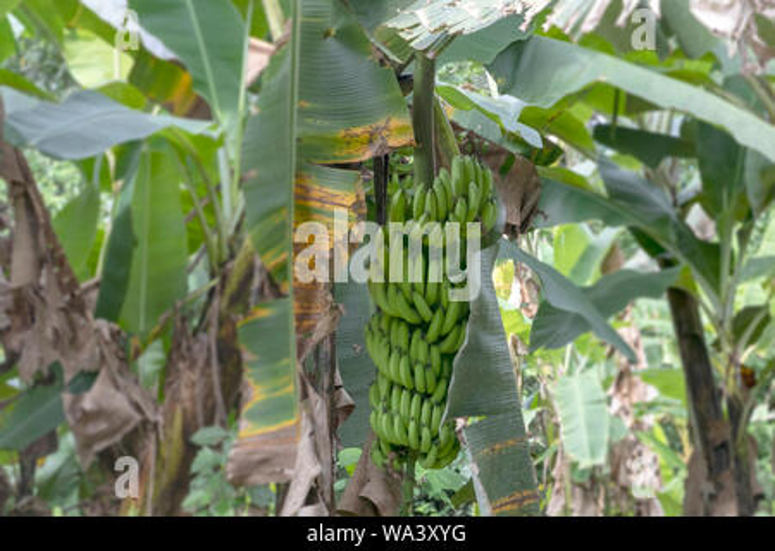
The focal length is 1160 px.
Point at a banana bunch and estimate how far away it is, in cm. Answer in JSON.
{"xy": [421, 322], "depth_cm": 320.6}
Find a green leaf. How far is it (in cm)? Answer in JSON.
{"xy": [496, 403], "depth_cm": 324.8}
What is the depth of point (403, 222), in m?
3.220
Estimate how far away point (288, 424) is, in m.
3.798
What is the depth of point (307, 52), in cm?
353.6
